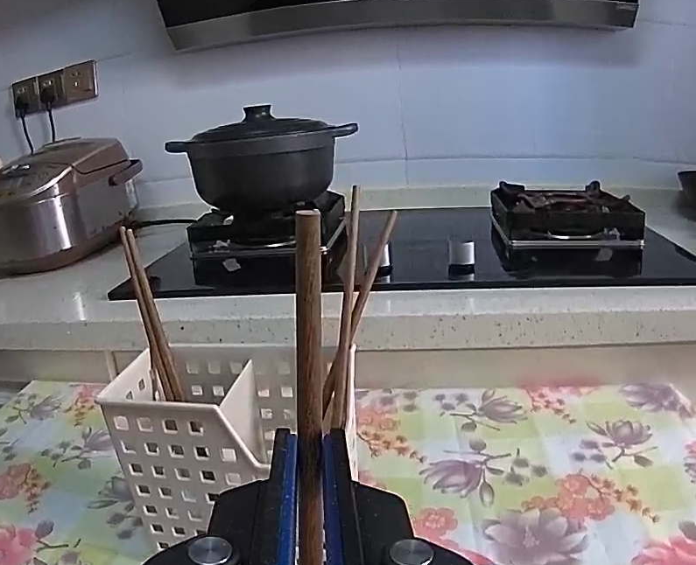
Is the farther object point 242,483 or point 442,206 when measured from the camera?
point 442,206

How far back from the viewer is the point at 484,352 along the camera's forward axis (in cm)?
55.1

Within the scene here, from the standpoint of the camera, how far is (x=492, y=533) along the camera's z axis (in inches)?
14.25

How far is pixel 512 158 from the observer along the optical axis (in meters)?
1.053

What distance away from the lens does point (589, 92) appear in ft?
3.233

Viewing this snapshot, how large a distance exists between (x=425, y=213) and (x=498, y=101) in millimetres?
293

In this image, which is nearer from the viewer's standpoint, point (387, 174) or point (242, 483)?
point (242, 483)

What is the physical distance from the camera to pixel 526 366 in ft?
1.812

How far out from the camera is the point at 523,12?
872 mm

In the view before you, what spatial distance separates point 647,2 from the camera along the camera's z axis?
0.903 metres

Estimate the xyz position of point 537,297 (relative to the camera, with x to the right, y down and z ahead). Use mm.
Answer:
(202, 14, 553)

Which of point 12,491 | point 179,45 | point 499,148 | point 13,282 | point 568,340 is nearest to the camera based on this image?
point 12,491

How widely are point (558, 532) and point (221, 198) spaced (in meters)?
0.632

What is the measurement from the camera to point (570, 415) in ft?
1.648

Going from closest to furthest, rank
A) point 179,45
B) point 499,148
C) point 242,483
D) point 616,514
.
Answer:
point 242,483
point 616,514
point 179,45
point 499,148

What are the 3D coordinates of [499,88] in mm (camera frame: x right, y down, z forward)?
(307, -390, 1011)

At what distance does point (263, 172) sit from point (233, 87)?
0.428 metres

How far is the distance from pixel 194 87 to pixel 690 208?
3.582ft

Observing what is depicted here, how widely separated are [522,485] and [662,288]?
0.311 metres

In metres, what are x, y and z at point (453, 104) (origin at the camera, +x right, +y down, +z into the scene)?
(0.215, -0.358, 1.033)

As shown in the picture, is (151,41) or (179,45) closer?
(179,45)

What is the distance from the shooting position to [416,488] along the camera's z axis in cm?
42.2

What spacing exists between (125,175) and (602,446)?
0.917 meters
